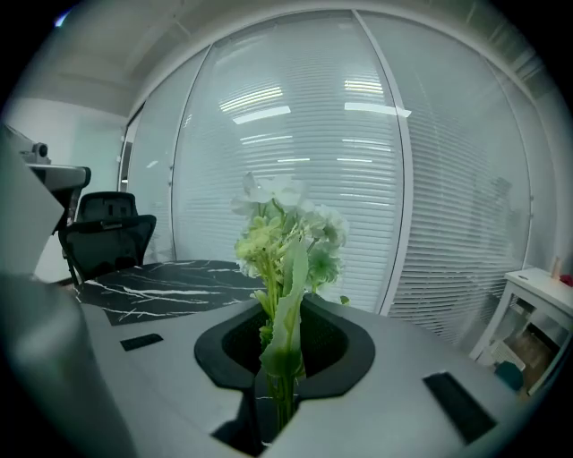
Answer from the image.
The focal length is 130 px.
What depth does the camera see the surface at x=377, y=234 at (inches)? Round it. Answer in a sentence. In this image, the depth of the surface at x=377, y=234 is roughly 15 inches.
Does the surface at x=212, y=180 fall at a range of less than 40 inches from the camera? Yes
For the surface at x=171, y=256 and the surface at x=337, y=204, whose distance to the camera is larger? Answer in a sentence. Out of the surface at x=171, y=256 and the surface at x=337, y=204, the one further from the camera is the surface at x=171, y=256.
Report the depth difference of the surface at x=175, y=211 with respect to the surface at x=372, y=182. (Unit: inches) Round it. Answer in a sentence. The extra depth of the surface at x=175, y=211 over the surface at x=372, y=182 is 10 inches.
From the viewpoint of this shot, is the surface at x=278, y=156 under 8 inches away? No
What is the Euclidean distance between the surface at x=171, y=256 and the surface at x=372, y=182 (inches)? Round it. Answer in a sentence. The straight-line distance between the surface at x=171, y=256 and the surface at x=372, y=182 is 44 inches.
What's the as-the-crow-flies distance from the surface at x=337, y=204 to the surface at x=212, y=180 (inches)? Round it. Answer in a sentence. The distance separating the surface at x=337, y=204 and the surface at x=212, y=180 is roughly 21 inches.
